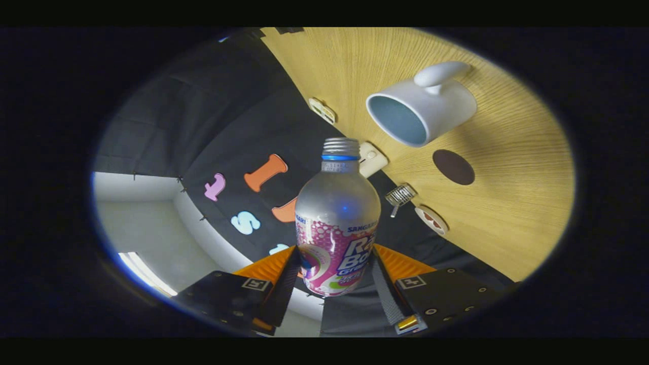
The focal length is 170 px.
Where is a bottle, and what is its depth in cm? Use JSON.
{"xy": [338, 203], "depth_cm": 9.8}
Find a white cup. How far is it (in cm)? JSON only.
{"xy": [427, 104], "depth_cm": 6.9}
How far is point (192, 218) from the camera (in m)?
1.245
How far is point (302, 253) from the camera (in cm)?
11.9
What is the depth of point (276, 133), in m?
0.836
